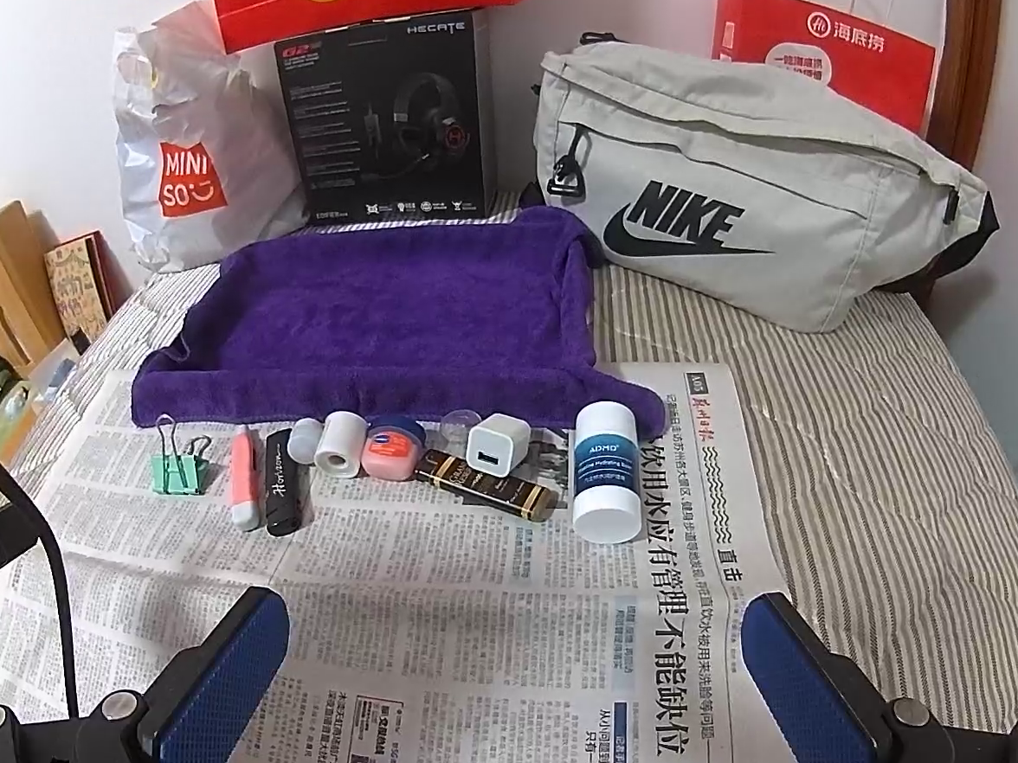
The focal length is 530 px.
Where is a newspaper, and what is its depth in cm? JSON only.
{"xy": [512, 752], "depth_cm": 20.9}
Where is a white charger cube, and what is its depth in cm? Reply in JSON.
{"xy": [498, 443], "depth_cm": 29.6}
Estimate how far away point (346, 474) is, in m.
0.317
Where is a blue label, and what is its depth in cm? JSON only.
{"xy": [603, 458], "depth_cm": 27.7}
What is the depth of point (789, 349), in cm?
38.8
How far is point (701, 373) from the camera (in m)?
0.355
